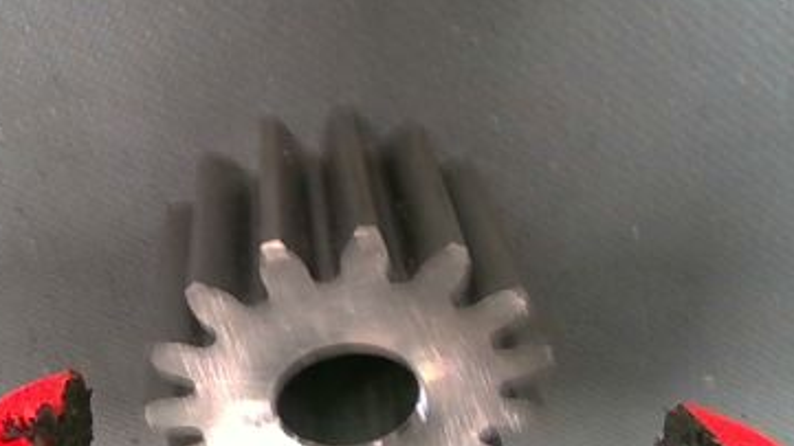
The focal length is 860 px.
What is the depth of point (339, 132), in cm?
9.5
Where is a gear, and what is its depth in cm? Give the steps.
Pixel: (344, 381)
Opposite edges: (187, 286), (536, 378)
Span in pixels = √((536 - 187)² + (378 - 286)²) = 361 px
True span ≈ 3.4 cm
Distance = focal length × true span / span in pixels = 860 × 3.4 / 361 = 8.1 cm
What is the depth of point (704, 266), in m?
0.110
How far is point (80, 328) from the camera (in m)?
0.110
